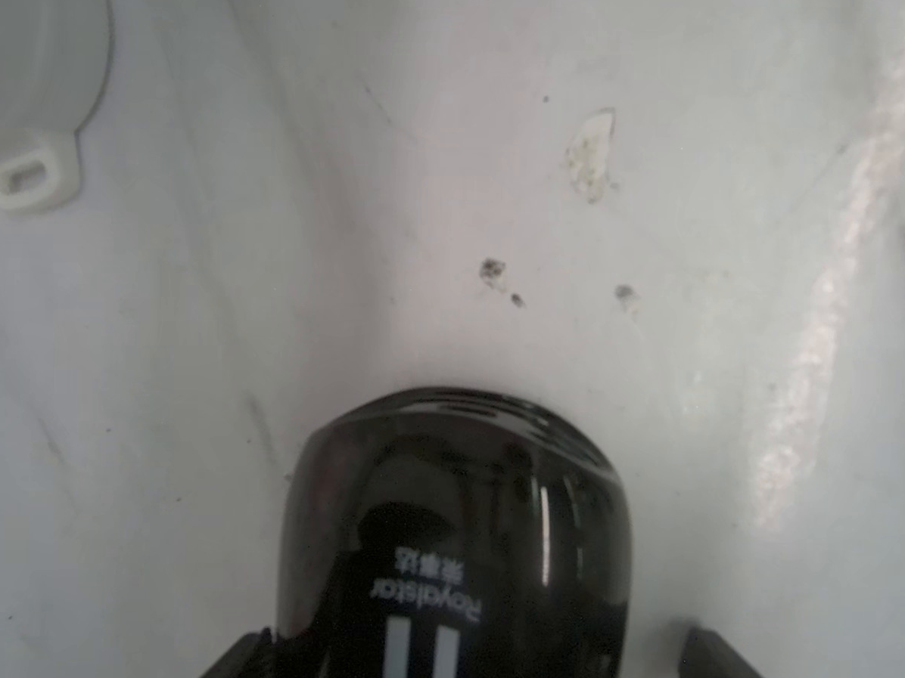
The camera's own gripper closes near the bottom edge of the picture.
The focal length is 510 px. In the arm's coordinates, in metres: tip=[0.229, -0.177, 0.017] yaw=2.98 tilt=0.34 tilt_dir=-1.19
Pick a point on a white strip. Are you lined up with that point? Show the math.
White strip: pixel (446, 647)
Going straight down, the gripper lands at: (482, 664)
Error right in the image ≈ -0.001 m
Error up in the image ≈ 0.018 m
Image right, in the arm's axes = (cos(yaw), sin(yaw)) = (cos(2.98), sin(2.98)) = (-0.987, 0.161)
Image up, in the arm's axes = (-sin(yaw), cos(yaw)) = (-0.161, -0.987)
Move = error right × image right + error up × image up = -0.001 × (-0.987, 0.161) + 0.018 × (-0.161, -0.987) = (-0.002, -0.018) m
Goal = tip + move = (0.229, -0.177) + (-0.002, -0.018) = (0.227, -0.195) m
Length of the move = √((-0.002)² + (-0.018)²) = 0.018 m
Lined up (within 0.02 m)? 0.018 < 0.02, so yes
